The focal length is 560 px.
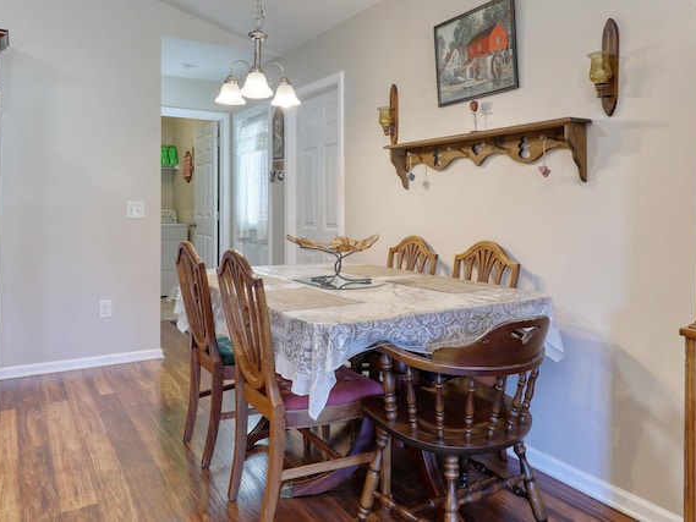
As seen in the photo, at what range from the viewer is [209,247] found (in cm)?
628

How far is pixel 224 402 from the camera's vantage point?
3233 mm

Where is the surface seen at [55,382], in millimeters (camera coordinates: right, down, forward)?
(-1861, 771, 3570)

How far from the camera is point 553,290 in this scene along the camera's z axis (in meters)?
2.39

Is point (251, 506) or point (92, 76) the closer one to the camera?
point (251, 506)

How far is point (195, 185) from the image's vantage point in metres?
6.74

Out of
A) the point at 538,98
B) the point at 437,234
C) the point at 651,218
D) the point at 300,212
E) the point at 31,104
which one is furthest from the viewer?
the point at 300,212

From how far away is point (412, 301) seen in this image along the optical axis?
202 cm

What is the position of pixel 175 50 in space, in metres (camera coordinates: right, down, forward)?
(-1.41, -1.72, 4.58)

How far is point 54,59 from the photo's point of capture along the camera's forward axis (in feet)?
12.1

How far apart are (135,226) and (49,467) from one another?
6.59 feet

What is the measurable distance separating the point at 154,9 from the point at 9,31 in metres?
0.96

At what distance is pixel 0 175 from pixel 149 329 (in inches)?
55.1

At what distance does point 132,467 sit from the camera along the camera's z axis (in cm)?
238

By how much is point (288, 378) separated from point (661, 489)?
4.60 feet

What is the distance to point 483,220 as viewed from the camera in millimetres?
2737

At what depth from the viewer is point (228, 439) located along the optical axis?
2.71 m

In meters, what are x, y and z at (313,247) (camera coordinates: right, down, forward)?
(-0.15, -0.06, 2.38)

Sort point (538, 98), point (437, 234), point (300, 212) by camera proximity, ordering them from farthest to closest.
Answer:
point (300, 212) > point (437, 234) > point (538, 98)

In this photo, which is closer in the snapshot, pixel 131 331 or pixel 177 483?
pixel 177 483

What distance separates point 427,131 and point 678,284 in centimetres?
160

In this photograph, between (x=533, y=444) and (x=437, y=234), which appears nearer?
(x=533, y=444)

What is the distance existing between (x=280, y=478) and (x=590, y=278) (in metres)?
1.41
